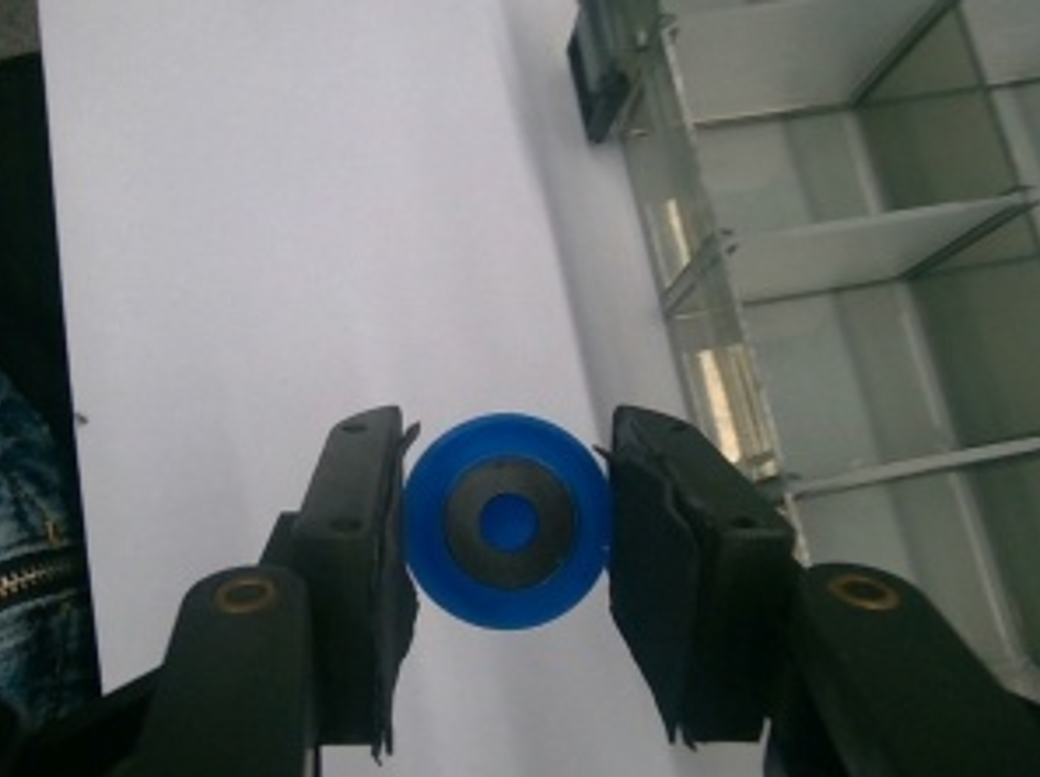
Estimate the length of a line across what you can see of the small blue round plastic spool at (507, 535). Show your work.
True size ≈ 2.5 cm
Opposite edges: (507, 414), (507, 628)
Size in pixels = 628 - 414 = 214 px
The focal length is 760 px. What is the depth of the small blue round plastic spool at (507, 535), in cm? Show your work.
Depth = focal length · true size / size in pixels = 760 · 2.5 / 214 = 8.9 cm
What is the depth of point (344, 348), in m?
0.181
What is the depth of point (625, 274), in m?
0.187
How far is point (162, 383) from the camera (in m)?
0.178
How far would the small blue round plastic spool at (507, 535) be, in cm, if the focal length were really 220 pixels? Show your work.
Depth = focal length · true size / size in pixels = 220 · 2.5 / 214 = 2.6 cm
